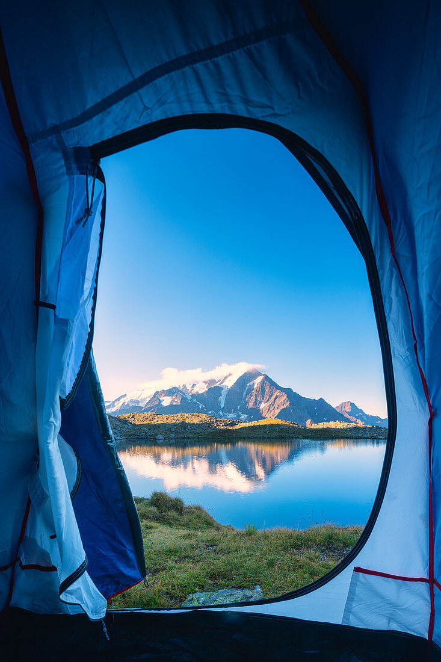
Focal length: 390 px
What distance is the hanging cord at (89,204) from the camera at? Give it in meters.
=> Approximately 0.892 m.
